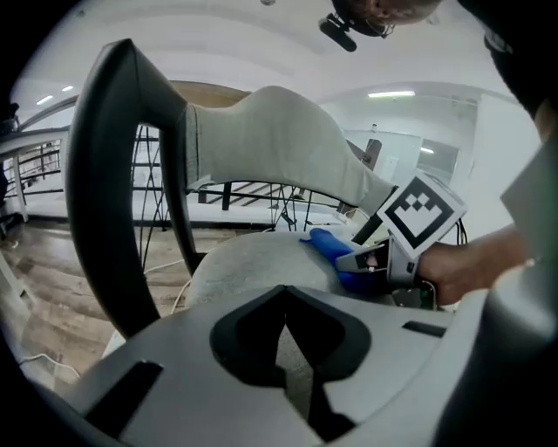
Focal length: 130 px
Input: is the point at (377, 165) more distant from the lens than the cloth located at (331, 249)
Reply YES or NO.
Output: YES
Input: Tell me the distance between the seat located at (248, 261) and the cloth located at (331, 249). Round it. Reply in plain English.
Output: Close to 6 inches.
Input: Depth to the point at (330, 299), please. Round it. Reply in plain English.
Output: About 3 inches from the camera.
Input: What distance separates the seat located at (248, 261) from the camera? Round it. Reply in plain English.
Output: 7 inches or so.
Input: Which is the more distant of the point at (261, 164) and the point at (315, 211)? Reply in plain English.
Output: The point at (315, 211) is more distant.
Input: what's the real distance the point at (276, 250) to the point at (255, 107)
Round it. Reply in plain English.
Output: Around 12 inches.
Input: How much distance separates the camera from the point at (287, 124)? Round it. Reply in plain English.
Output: That's 11 inches.
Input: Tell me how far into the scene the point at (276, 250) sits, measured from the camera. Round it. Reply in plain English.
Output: Approximately 9 inches.
